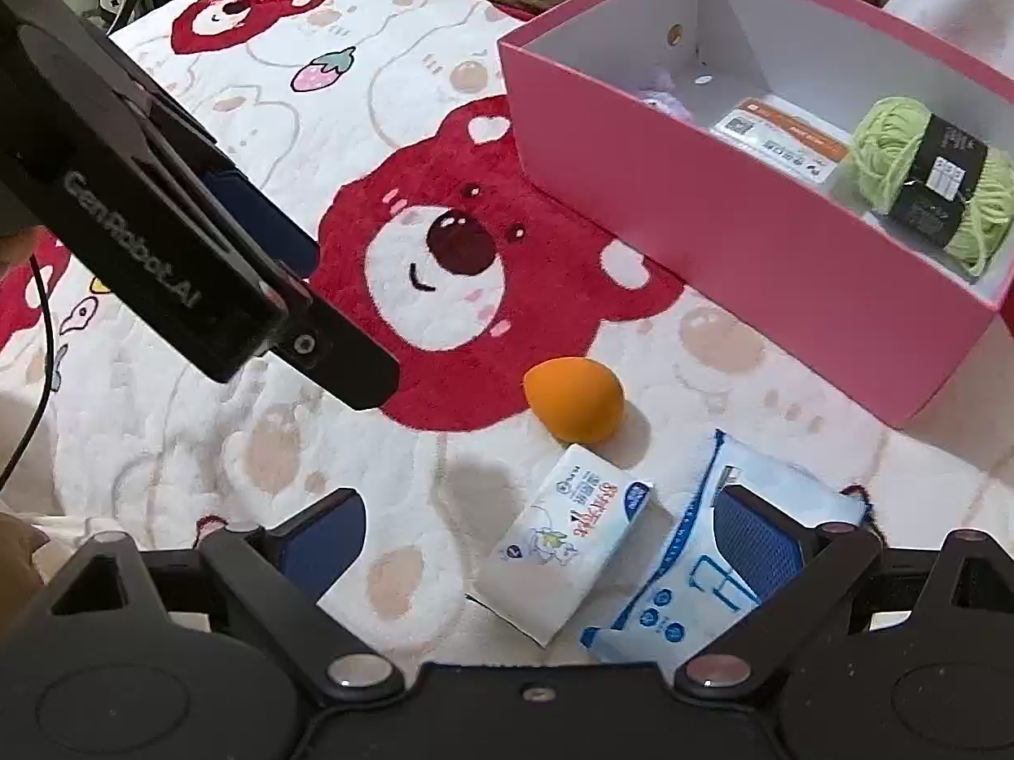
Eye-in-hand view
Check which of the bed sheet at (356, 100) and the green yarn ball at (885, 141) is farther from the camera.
bed sheet
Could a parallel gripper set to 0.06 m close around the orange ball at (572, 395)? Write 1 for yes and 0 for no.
1
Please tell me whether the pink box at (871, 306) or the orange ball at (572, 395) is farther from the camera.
orange ball
